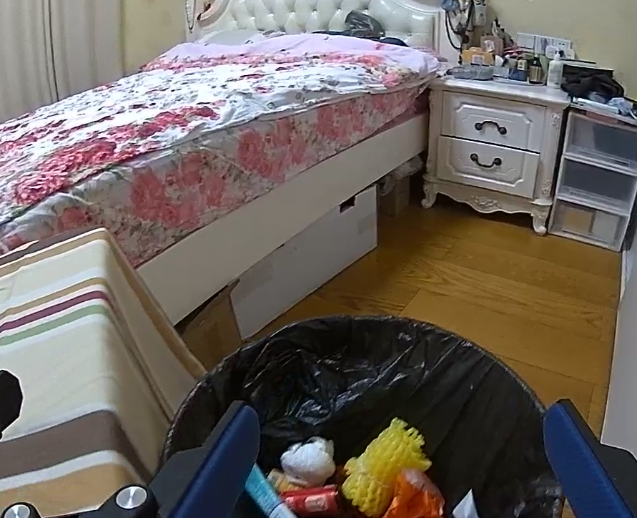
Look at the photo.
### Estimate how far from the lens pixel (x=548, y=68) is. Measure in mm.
approximately 1505 millimeters

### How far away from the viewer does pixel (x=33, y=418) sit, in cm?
approximately 22 centimeters

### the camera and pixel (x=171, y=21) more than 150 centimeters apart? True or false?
true

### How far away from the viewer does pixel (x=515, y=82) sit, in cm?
approximately 154 centimeters

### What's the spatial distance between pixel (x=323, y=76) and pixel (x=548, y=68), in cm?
approximately 97 centimeters

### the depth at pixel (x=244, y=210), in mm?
approximately 1028 millimeters

